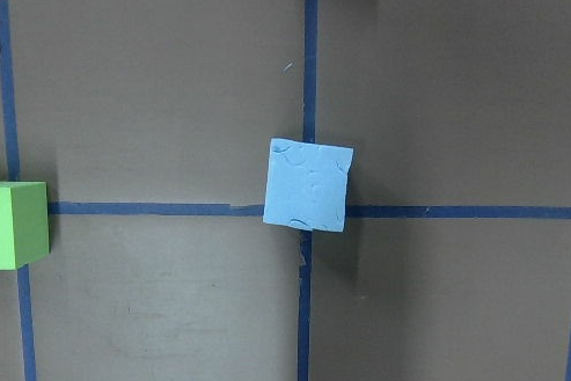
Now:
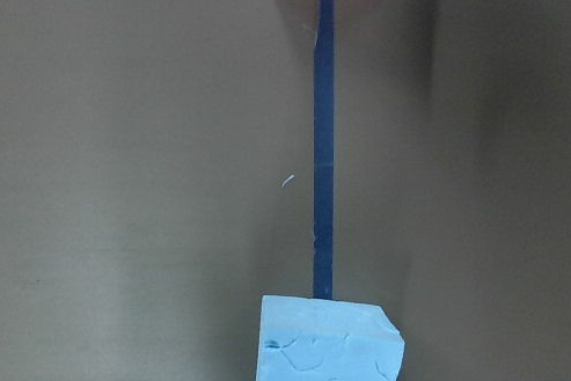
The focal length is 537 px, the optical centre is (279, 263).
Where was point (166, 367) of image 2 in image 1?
[208, 190]
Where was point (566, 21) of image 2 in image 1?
out of view
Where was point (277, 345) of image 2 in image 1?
[279, 150]
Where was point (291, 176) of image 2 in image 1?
[290, 64]
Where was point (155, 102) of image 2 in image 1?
[206, 16]
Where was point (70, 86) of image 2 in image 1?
[154, 5]
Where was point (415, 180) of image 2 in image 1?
[367, 68]
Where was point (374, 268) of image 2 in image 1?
[341, 126]
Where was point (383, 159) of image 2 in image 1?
[347, 54]
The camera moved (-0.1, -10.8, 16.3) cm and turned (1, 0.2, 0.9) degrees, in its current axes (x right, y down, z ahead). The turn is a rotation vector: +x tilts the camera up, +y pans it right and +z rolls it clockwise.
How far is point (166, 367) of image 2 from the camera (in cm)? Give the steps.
Same point in image 1: (208, 190)
Lens distortion: small
Corrected for the turn = (208, 190) rotated by (-1, -0.2, -0.9) degrees = (205, 201)
Parallax in y = 201 - 367 = -166 px
Pixels from centre = 201 - 263 = -62 px
Depth = (focal length × move down - pixels from centre × move ahead) / parallax = (537 × (-10.8) - (-62) × 16.3) / (-166) = (-5799.6 - (-1010.6)) / (-166) = -4789 / (-166) = 28.8 cm
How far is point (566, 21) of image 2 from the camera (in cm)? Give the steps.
Same point in image 1: out of view, so can't triangulate
Estimated depth ≈ 25.4 cm
